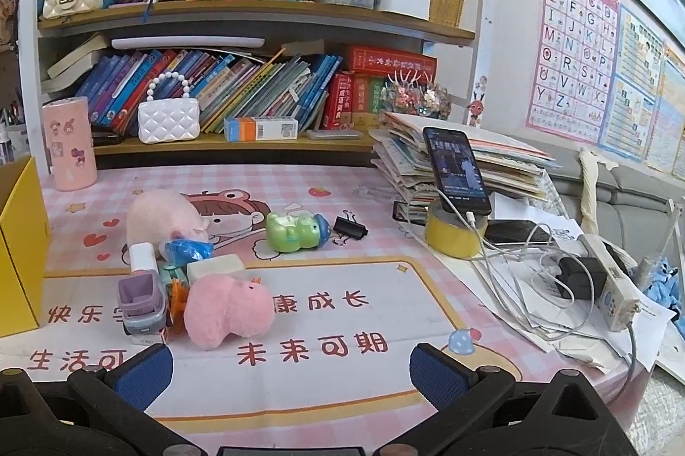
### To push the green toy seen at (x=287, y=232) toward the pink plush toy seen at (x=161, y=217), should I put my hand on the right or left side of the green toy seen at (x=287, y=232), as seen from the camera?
right

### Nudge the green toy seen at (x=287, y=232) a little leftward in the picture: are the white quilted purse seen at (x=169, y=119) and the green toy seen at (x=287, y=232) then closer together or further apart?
closer together

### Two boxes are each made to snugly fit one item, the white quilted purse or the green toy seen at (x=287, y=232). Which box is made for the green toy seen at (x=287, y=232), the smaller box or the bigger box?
the smaller box

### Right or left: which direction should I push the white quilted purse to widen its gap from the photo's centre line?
left

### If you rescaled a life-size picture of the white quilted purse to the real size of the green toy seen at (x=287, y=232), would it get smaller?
yes

